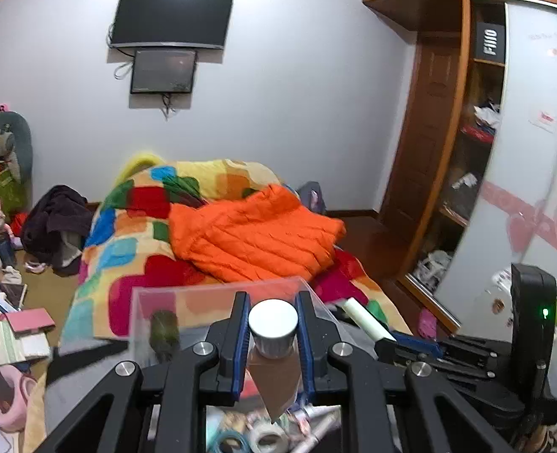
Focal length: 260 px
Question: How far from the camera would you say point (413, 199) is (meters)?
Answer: 2.143

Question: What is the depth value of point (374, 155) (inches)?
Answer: 92.3

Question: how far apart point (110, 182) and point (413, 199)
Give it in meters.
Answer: 2.479

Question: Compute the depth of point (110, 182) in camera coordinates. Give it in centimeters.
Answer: 150.2

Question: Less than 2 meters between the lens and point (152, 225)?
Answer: Yep.

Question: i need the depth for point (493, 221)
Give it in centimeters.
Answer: 100.0

